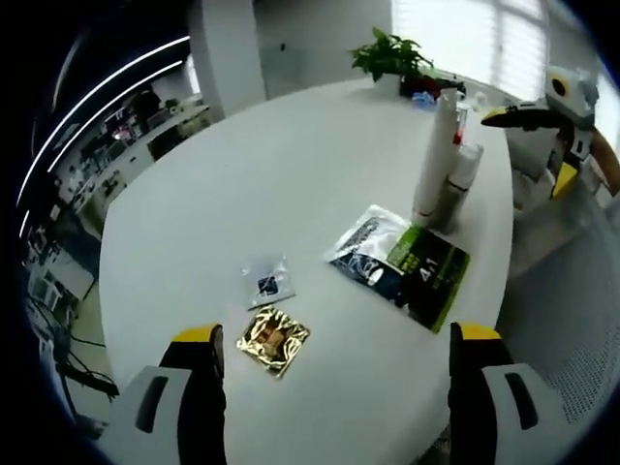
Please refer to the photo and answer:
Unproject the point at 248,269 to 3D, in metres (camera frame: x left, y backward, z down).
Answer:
(0.103, -0.245, 0.039)

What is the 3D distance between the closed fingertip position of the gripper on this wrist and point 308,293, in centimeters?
9.9

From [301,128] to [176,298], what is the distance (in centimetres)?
53.0

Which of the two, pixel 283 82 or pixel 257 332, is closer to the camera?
pixel 257 332

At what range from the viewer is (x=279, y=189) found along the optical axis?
1.132ft

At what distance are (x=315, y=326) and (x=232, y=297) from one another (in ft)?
0.35

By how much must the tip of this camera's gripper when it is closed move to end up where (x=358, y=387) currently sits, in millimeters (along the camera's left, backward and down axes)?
(-30, -29, 87)

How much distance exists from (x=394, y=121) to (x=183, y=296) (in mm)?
680

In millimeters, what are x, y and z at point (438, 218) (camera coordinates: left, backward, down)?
(-141, -240, -27)

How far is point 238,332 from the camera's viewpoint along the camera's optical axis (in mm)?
193

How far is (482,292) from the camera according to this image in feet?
0.64

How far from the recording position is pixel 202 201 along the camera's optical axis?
1.163ft

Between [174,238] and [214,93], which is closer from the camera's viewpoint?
[174,238]

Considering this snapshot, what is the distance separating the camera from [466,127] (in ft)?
1.78

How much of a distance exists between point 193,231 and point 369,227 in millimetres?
293

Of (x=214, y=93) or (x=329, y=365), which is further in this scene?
(x=214, y=93)

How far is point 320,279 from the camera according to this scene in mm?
231

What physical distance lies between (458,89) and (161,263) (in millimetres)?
1774

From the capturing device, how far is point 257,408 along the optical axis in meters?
0.14

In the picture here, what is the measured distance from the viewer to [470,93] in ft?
3.60

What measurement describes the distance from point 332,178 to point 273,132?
1.111 feet

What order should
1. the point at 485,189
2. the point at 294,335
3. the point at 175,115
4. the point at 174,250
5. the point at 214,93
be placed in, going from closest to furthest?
the point at 294,335 → the point at 174,250 → the point at 485,189 → the point at 214,93 → the point at 175,115

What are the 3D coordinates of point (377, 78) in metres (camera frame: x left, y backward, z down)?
(-0.209, -0.684, -0.704)

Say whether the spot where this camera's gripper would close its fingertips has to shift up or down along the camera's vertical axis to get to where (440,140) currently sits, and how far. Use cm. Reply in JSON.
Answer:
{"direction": "up", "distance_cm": 14.3}

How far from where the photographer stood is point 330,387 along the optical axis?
0.15m

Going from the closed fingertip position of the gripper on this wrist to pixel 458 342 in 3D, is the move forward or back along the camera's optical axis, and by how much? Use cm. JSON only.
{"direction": "back", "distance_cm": 4.6}

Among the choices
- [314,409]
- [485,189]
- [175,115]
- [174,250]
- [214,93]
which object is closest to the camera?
[314,409]
